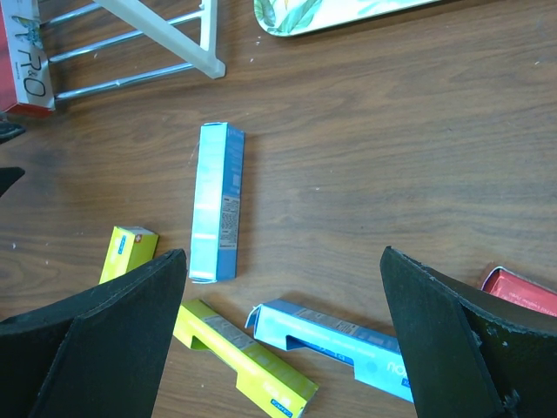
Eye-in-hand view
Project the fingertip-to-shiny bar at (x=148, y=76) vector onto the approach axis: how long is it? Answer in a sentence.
For the fingertips to be even with the shiny bar at (x=148, y=76), the arm must advance 315 millimeters.
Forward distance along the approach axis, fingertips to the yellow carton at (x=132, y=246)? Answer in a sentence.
Ignoring sideways offset, the yellow carton at (x=132, y=246) is ahead of the fingertips along the gripper's pointing direction by 134 millimeters.
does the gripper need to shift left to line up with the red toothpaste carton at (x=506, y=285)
No.
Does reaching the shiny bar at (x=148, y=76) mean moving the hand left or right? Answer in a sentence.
To bring the tool in line with the shiny bar at (x=148, y=76), nudge it left.
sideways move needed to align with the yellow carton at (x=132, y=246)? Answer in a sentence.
The left-right offset of the yellow carton at (x=132, y=246) with respect to the end effector is 169 millimeters left.
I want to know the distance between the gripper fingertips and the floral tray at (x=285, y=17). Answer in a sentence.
The distance from the fingertips to the floral tray is 309 millimeters.
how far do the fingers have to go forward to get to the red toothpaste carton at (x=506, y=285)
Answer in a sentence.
The along-axis distance from the fingertips to the red toothpaste carton at (x=506, y=285) works out to 26 millimeters.
